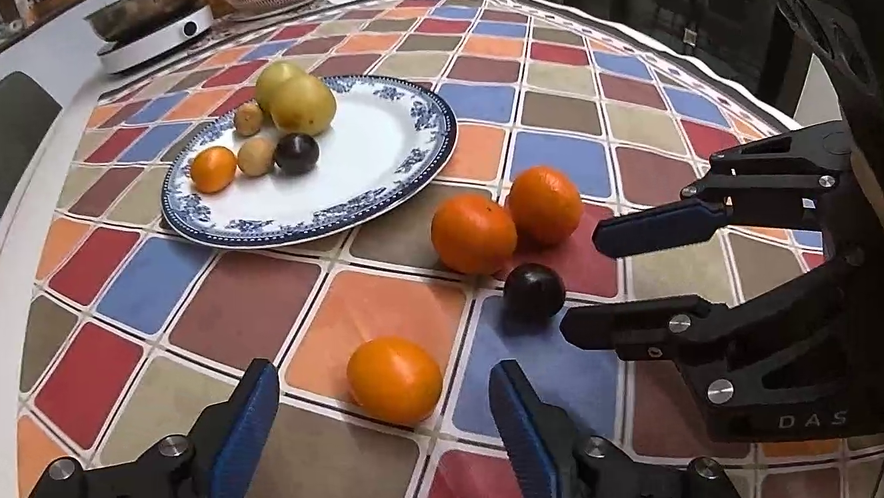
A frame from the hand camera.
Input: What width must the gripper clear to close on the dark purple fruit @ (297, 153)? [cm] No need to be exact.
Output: ~3 centimeters
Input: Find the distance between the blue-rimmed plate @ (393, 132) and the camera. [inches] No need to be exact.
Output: ~11 inches
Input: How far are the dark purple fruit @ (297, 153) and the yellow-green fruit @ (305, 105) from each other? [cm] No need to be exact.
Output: ~4 centimeters
